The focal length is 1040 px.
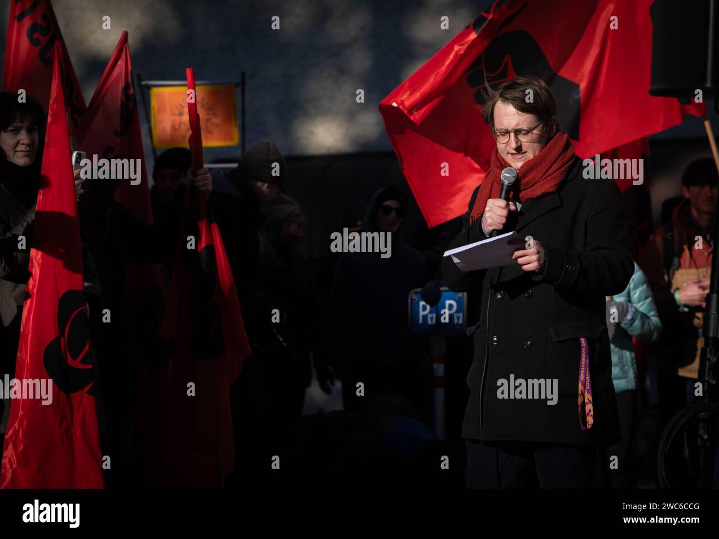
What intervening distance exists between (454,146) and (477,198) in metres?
1.48

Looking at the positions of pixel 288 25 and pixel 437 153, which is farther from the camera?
pixel 288 25

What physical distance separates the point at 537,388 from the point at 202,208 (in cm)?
187

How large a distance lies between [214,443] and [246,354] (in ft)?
1.28

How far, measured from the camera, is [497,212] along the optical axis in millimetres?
2853

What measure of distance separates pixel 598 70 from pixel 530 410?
2336 millimetres

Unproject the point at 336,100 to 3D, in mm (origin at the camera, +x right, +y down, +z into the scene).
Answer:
(-228, -1717, 10586)

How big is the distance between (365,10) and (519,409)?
314 inches

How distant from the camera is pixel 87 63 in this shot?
33.4ft

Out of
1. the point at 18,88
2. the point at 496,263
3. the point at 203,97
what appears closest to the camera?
the point at 496,263

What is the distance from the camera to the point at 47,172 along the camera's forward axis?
354 centimetres

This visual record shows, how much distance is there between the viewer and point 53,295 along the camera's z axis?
351cm

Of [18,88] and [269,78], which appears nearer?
[18,88]

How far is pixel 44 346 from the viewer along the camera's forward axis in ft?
11.4

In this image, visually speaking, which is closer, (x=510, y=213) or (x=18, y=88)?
(x=510, y=213)

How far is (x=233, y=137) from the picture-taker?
8.81 metres

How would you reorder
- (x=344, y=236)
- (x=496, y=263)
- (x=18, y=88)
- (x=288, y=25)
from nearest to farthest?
(x=496, y=263)
(x=18, y=88)
(x=344, y=236)
(x=288, y=25)

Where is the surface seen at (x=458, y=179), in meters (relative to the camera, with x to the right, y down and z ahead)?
(0.44, -0.40, 4.64)

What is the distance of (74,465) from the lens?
3.51m

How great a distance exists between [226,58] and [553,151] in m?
7.79

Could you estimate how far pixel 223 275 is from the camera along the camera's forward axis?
4317 millimetres

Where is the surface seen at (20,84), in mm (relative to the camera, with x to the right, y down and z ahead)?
(-1484, -807, 4568)

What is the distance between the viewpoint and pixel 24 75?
15.1ft
